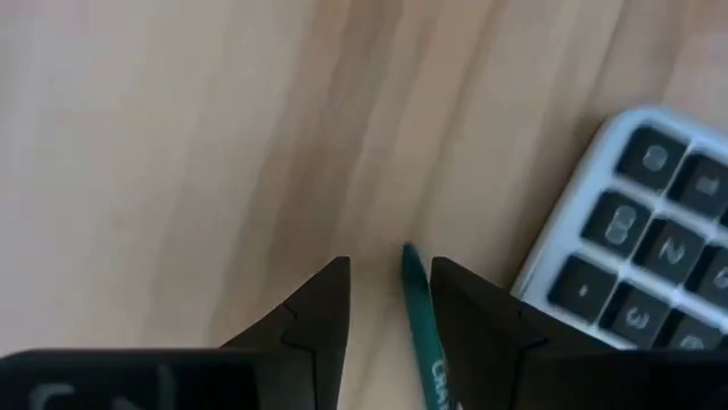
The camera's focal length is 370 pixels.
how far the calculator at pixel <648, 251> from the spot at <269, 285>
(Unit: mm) Approximately 113 mm.
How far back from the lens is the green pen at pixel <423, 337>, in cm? Approximately 11.4 cm.
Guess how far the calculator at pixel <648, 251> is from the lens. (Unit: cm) Approximately 10.7 cm.
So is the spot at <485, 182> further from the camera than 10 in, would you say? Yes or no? No.
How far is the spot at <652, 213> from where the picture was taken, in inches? Approximately 4.2 in.
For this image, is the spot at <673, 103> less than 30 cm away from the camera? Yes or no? Yes.
